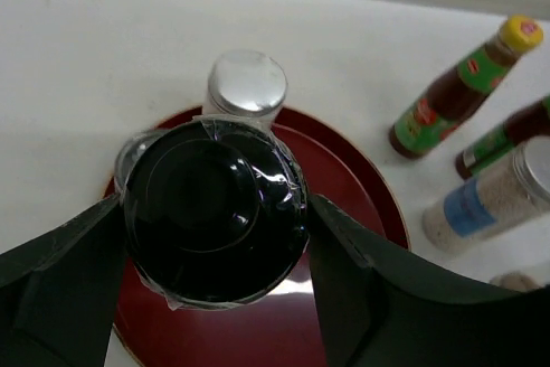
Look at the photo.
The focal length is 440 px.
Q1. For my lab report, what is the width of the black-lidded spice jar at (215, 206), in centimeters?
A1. 5.4 cm

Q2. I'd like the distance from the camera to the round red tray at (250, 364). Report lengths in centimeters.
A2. 37.1 cm

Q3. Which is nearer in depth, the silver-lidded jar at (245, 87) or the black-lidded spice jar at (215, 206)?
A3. the black-lidded spice jar

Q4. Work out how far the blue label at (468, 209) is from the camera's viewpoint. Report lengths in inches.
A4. 15.9 in

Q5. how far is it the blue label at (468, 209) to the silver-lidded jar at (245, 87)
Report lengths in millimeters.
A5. 249 mm

